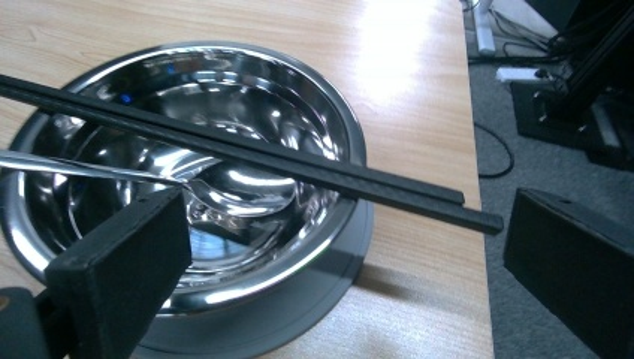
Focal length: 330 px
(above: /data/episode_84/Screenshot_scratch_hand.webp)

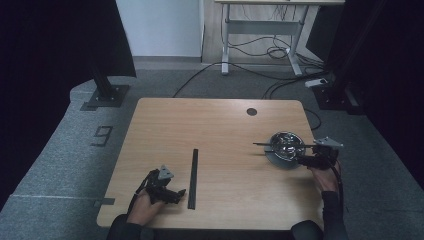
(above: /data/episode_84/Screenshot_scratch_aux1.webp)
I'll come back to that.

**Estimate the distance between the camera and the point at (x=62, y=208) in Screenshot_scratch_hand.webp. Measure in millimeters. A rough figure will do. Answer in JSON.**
{"estimate_mm": 122}

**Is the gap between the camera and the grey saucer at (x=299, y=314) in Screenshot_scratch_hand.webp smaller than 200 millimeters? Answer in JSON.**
{"estimate": true}

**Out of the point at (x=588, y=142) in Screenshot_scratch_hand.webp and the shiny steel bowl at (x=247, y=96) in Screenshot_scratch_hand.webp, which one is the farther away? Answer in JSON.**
{"estimate": "point at (x=588, y=142) in Screenshot_scratch_hand.webp"}

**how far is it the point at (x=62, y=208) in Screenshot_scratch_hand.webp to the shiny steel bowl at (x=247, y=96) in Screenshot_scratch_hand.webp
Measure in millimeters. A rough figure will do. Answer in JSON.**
{"estimate_mm": 99}

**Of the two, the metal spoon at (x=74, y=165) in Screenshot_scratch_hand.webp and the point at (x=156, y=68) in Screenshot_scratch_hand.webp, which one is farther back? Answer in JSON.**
{"estimate": "point at (x=156, y=68) in Screenshot_scratch_hand.webp"}

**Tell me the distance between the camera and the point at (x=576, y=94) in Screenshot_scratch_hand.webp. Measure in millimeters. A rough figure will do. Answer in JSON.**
{"estimate_mm": 1121}

